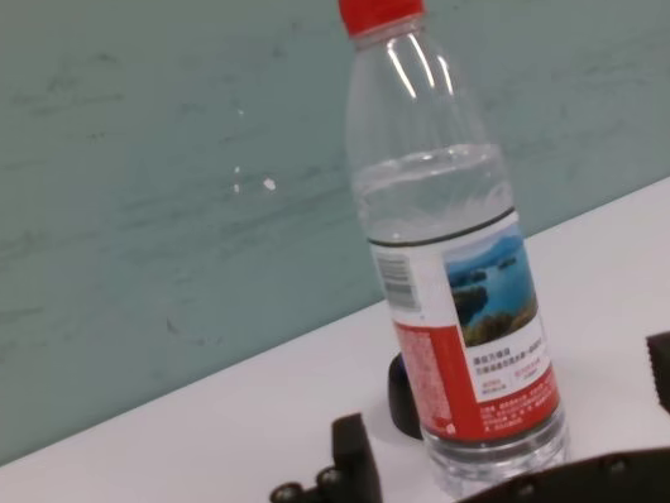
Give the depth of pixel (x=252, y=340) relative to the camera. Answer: About 59.0 centimeters from the camera.
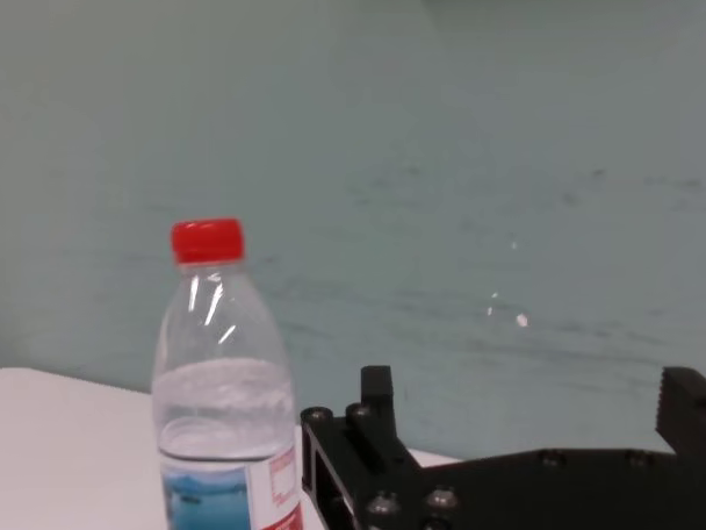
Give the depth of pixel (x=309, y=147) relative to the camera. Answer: About 62.5 centimeters from the camera.
